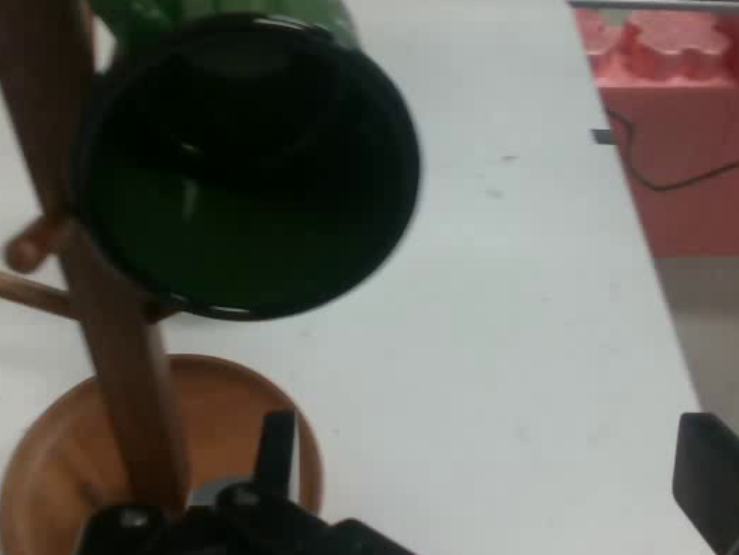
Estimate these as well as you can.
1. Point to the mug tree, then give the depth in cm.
(102, 309), 29 centimetres
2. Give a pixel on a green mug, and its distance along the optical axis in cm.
(248, 159), 27 centimetres
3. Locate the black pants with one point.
No black pants in view
